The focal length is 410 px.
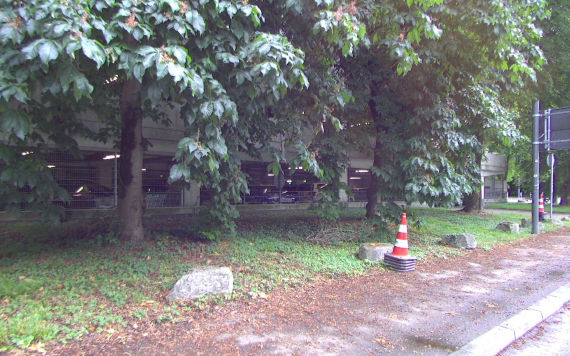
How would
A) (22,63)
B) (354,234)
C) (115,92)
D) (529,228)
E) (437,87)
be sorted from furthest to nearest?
(529,228) > (354,234) > (437,87) > (115,92) > (22,63)

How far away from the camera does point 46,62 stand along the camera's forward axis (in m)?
3.21

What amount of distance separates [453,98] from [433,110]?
3.15 feet

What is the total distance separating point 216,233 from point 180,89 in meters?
5.20

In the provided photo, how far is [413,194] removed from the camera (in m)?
8.41

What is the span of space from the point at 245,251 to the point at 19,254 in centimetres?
348

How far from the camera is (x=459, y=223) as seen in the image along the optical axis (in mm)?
13828

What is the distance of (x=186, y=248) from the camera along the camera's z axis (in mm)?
6863

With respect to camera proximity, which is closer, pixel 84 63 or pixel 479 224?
pixel 84 63

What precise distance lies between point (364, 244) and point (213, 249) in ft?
9.25

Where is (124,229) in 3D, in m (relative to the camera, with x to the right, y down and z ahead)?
(-2.77, 0.85, 6.75)

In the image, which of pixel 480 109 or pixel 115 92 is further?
pixel 480 109

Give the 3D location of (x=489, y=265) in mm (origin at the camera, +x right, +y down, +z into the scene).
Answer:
(3708, 1552, 7848)

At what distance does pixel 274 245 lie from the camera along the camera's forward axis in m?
7.81

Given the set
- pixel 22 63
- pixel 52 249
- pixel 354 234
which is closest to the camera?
pixel 22 63

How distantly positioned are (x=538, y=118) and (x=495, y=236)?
4.70m

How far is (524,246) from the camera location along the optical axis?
1066cm

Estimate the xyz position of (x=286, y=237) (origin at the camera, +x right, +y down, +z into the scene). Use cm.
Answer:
(2, 132, 948)

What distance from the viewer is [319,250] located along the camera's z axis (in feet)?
25.8

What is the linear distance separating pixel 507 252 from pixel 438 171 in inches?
99.1

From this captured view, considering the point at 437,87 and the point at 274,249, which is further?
the point at 437,87

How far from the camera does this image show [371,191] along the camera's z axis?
12556 mm

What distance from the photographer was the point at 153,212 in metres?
11.7
